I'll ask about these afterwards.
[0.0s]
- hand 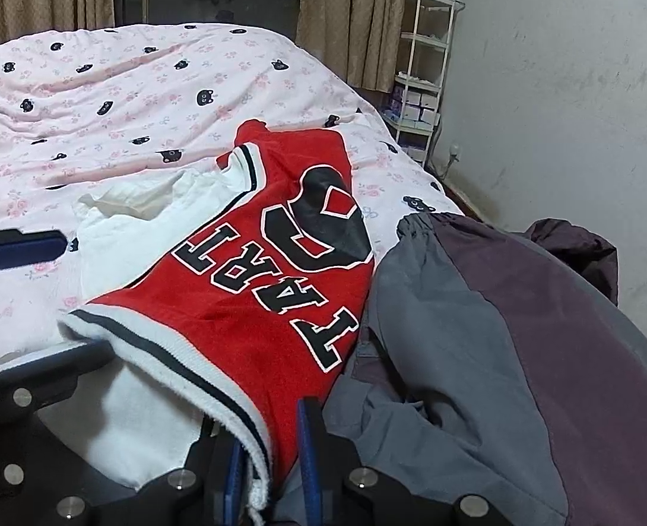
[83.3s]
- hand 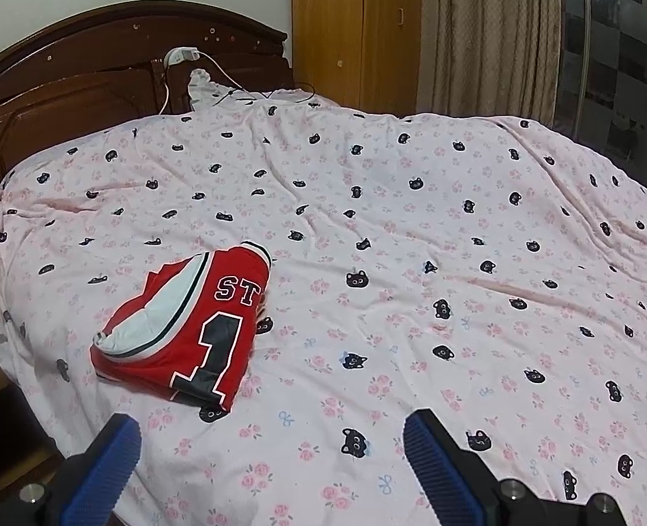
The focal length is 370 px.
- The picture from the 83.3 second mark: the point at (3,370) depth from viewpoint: 39.5 cm
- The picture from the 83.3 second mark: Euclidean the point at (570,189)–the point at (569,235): 12.5 cm
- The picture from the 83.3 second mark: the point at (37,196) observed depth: 58.6 cm
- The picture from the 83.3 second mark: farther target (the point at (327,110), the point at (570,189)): the point at (327,110)
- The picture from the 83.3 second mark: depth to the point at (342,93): 168.1 cm
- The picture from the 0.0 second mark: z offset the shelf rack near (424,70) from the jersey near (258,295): 139.8 cm
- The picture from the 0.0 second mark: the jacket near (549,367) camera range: 10.9 cm
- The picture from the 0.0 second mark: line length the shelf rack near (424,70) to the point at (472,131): 42.0 cm
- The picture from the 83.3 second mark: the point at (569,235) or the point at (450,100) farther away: the point at (450,100)
